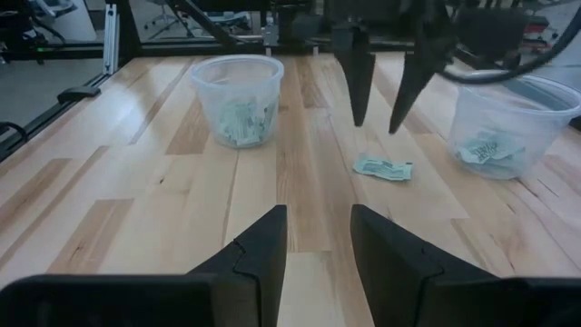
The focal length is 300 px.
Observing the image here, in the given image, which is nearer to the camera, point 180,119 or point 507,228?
point 507,228

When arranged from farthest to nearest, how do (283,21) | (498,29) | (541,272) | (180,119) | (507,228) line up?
1. (283,21)
2. (180,119)
3. (507,228)
4. (541,272)
5. (498,29)

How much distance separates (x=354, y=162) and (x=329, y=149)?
37 millimetres

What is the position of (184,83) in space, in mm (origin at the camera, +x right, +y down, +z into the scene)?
(-197, -150, 539)

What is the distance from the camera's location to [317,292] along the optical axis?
0.211 metres

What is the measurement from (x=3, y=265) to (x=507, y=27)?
0.406 m

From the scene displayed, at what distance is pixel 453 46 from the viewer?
0.747 ft

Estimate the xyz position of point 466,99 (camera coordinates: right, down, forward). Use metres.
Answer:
(0.170, -0.063, 0.284)

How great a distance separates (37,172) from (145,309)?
393 millimetres

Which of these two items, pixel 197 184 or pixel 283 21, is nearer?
pixel 197 184

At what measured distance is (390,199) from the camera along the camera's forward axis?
0.945 ft

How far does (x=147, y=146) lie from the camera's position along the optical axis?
1.205 feet

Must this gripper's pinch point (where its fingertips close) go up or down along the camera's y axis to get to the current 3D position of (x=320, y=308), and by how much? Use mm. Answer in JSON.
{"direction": "down", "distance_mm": 81}

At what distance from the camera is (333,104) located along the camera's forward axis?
1.504ft

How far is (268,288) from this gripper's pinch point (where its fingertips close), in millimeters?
45

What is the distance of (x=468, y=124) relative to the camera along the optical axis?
0.296 metres

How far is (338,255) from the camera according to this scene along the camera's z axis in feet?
0.774

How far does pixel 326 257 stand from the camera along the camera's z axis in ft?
0.769

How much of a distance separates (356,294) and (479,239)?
0.407 ft

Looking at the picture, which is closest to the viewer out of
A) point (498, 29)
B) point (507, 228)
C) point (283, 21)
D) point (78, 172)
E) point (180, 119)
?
point (498, 29)

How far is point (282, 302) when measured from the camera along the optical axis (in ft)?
0.673

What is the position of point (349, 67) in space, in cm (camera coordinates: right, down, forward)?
(5.3, -8.9, 27.0)

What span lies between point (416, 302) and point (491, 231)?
24.6cm

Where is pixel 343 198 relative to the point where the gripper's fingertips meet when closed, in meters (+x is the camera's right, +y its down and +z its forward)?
(0.040, 0.015, 0.180)

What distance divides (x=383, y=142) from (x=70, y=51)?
0.738 m

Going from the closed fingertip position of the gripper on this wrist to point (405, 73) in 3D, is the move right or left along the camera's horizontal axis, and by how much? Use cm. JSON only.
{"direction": "right", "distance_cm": 8.5}

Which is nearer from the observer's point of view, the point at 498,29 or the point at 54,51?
the point at 498,29
